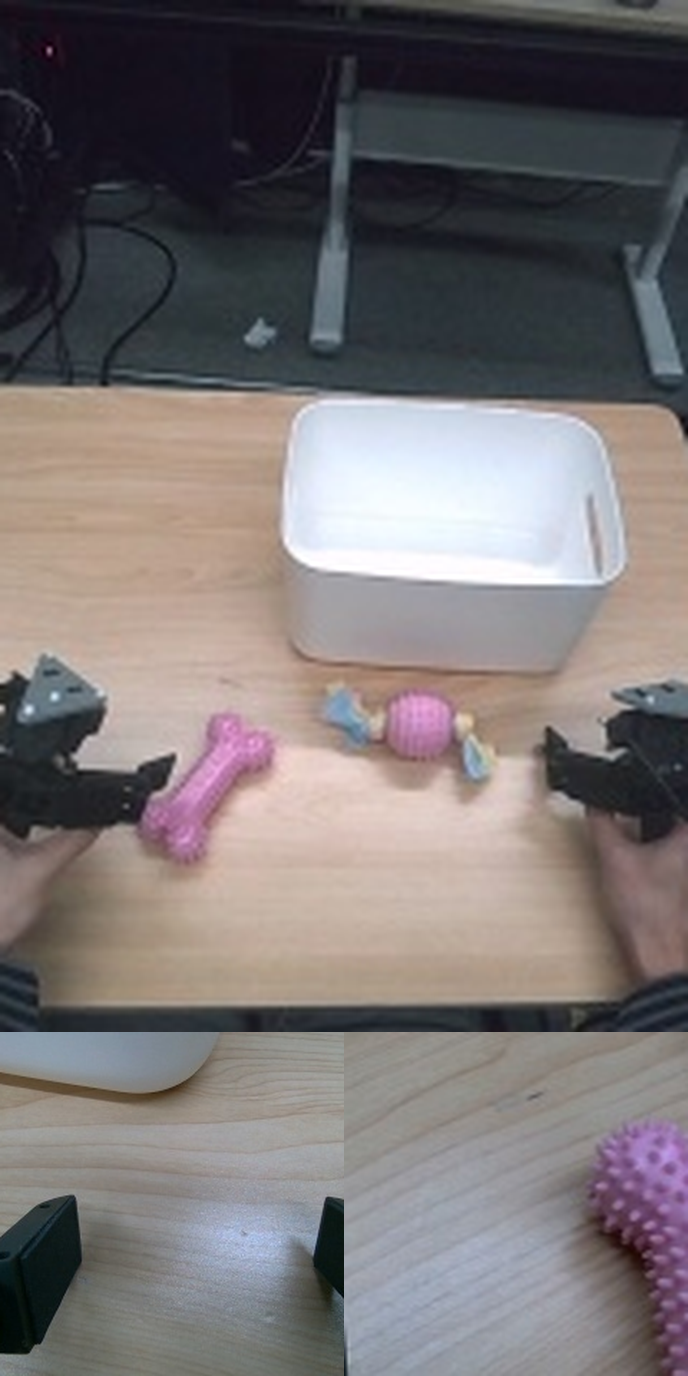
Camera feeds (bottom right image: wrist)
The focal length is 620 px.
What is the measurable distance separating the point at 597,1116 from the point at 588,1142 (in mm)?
11

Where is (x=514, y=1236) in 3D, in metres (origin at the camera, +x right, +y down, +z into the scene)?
(-0.001, 0.010, 0.175)

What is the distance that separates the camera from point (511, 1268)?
170 millimetres

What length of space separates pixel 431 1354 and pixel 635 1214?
63 mm

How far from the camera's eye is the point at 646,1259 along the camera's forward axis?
0.537 feet

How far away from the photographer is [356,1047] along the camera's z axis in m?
0.207

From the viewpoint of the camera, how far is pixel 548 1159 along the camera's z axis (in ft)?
0.631

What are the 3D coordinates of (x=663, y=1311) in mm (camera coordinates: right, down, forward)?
(36, 26, 150)

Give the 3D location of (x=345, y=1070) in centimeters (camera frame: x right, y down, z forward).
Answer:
(-5.4, -4.2, 20.1)

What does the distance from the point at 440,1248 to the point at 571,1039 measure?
9.5 cm

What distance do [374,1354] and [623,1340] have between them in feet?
0.211

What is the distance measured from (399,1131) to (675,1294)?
9.5 centimetres

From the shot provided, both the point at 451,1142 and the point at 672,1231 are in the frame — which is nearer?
the point at 672,1231

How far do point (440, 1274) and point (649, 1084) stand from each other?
100mm

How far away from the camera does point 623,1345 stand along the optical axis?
0.161 meters

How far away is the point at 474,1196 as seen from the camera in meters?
0.181

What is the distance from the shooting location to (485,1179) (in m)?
0.185

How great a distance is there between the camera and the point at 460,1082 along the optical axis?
0.672ft

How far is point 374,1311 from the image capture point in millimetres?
157
